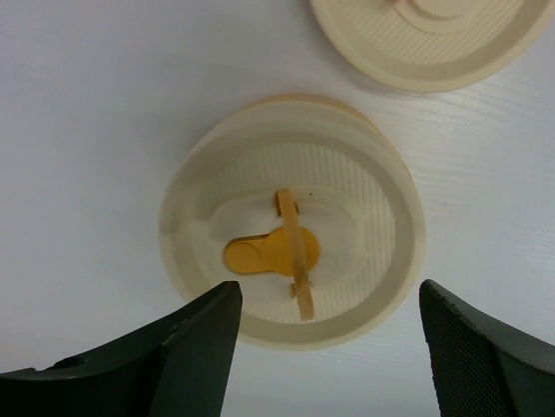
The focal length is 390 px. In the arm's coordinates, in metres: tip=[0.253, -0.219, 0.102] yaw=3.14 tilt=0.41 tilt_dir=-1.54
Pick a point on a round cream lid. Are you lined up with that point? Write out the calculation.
Round cream lid: at (297, 170)
Spot straight below the gripper: (328, 259)
Error right in the picture ≈ -0.011 m
Error up in the picture ≈ 0.039 m
Picture right, in the arm's axes = (cos(yaw), sin(yaw)) = (cos(3.14), sin(3.14)) = (-1.000, 0.002)
Picture up, in the arm's axes = (-sin(yaw), cos(yaw)) = (-0.002, -1.000)
Move = error right · picture right + error up · picture up = -0.011 · (-1.000, 0.002) + 0.039 · (-0.002, -1.000) = (0.011, -0.039) m
Goal = tip + move = (0.253, -0.219) + (0.011, -0.039) = (0.264, -0.258) m
Length of the move = √(0.011² + (-0.039)²) = 0.041 m
Lined up (within 0.02 m)? 0.041 ≥ 0.02, so no
